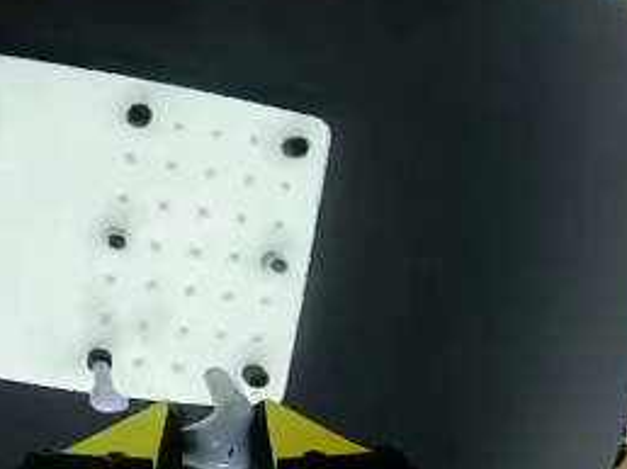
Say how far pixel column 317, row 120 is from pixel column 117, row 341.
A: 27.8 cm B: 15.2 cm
B
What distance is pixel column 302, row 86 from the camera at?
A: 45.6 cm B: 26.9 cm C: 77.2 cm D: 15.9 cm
B
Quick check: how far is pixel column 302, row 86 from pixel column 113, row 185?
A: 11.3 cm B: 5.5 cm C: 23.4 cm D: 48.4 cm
A
